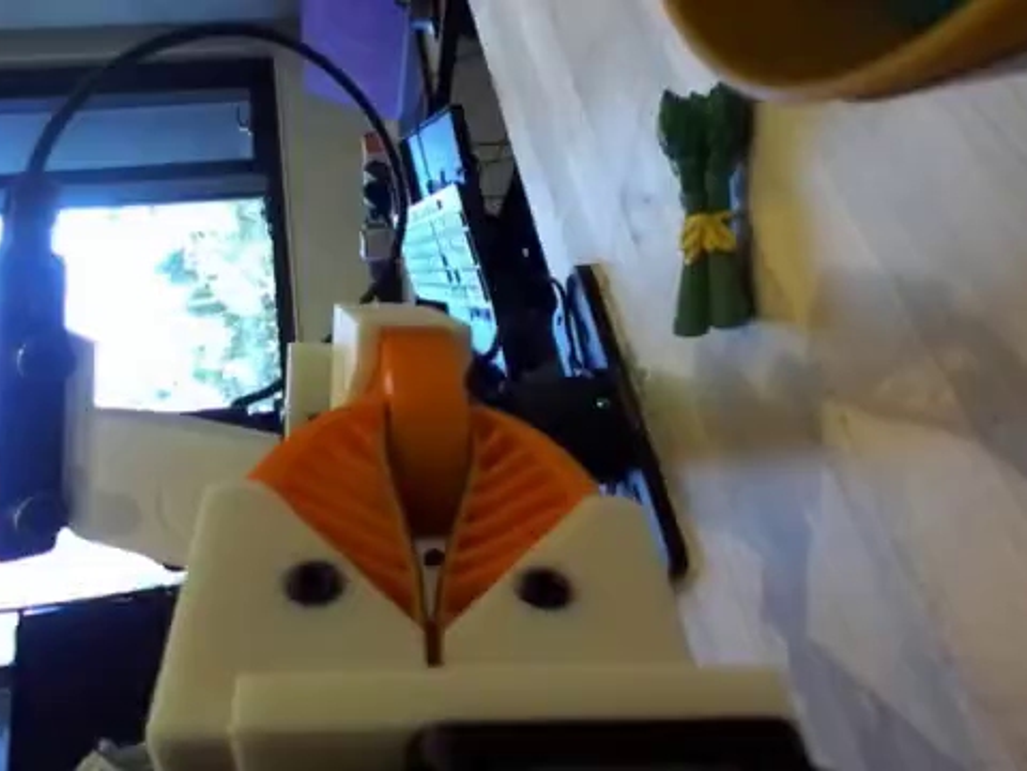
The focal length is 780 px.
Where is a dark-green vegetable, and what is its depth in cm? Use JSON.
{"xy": [711, 204], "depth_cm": 31.3}
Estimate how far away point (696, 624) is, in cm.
39.5
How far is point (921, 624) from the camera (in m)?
0.24
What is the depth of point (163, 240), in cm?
321.9
